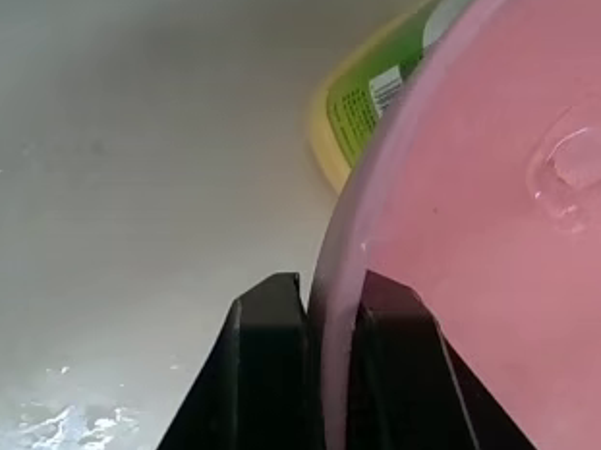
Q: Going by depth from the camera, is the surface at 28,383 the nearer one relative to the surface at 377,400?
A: No
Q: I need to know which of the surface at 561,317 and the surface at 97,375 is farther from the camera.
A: The surface at 97,375
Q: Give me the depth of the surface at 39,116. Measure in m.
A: 0.242 meters
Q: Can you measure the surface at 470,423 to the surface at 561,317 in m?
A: 0.078 meters
